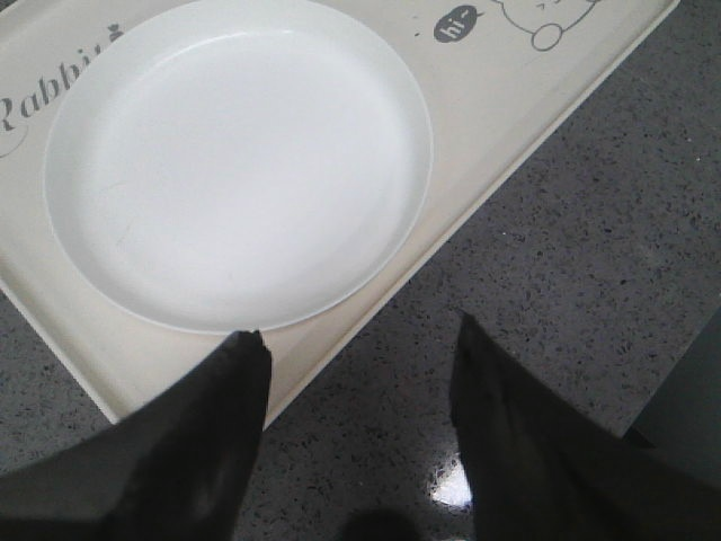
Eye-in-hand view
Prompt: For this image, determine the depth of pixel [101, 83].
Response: Depth: 28.4cm.

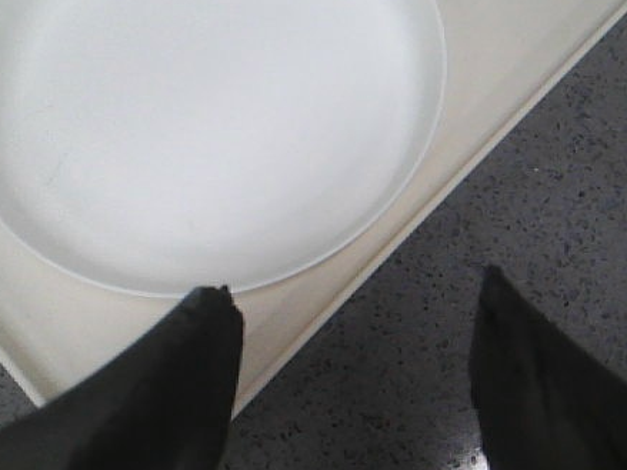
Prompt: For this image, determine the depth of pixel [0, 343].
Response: Depth: 24.6cm.

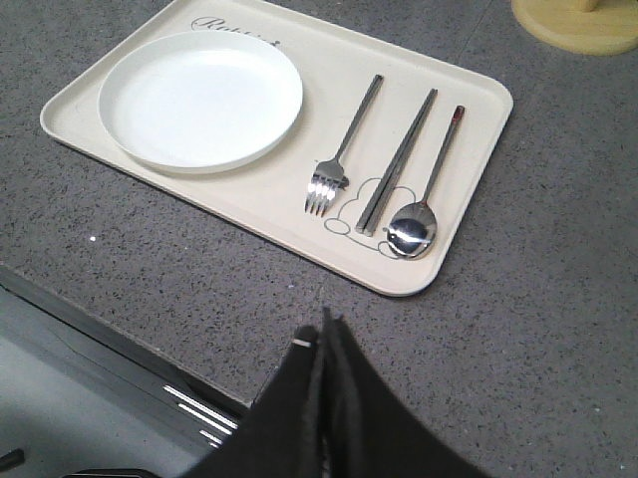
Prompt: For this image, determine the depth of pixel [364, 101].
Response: Depth: 46.9cm.

